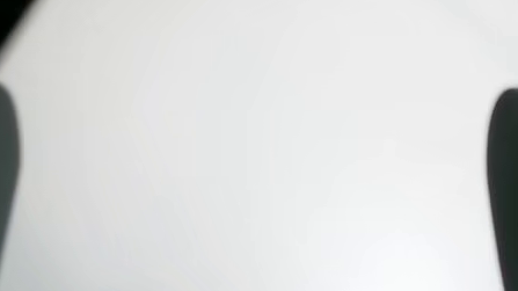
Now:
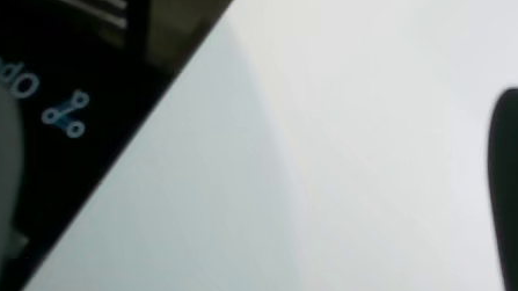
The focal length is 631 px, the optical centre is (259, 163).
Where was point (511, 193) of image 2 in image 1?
on the gripper
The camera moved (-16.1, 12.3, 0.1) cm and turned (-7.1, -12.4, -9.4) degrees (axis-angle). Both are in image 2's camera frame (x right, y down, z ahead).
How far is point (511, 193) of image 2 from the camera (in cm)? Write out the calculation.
Match in image 1: it moves with the camera, so can't triangulate
Depth ≈ 8.6 cm
